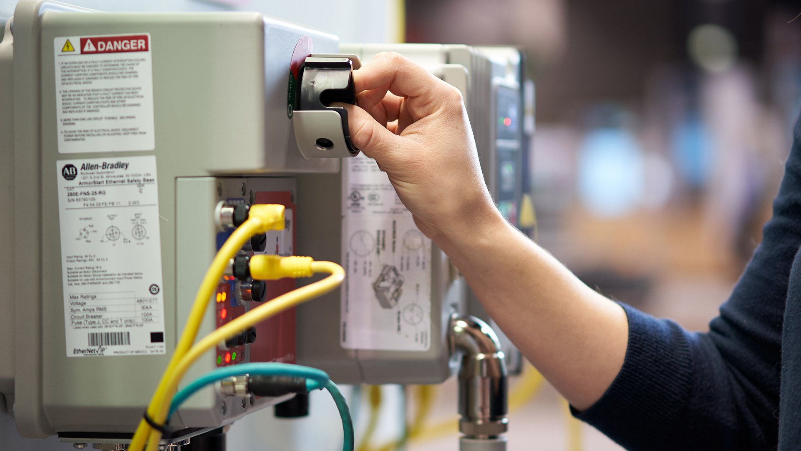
Operator: What would a ruler say the disconnect switch lever is, lengthwise? No need to be exact.
Robot: around 75 millimeters
Operator: What would a ruler say the stainless steel elbow fitting is, lengthwise? No need to be exact.
Robot: around 109 millimeters
Operator: What would a ruler say the yellow cable connector at pixel (280, 266) is, lengthwise? No need to be exact.
Robot: around 41 millimeters
